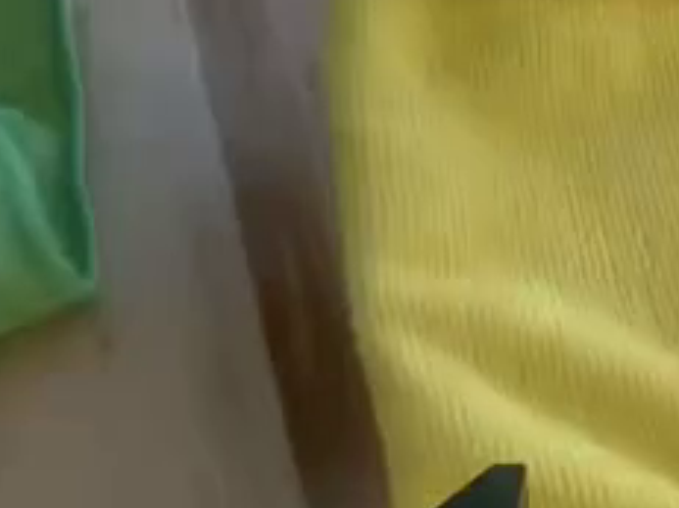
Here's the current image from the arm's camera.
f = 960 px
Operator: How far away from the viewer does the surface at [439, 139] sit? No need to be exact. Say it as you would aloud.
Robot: Twenty-two centimetres
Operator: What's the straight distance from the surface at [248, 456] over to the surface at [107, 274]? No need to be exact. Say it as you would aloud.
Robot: Five centimetres
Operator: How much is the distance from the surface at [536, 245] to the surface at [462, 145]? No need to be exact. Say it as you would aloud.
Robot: Three centimetres
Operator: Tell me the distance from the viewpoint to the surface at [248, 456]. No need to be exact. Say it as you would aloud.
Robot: Nineteen centimetres
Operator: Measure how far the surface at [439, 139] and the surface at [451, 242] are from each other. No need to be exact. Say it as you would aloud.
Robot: Three centimetres
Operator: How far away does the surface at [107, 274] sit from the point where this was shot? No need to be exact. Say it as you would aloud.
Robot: Twenty-one centimetres
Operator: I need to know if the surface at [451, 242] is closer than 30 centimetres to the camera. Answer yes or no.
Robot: Yes
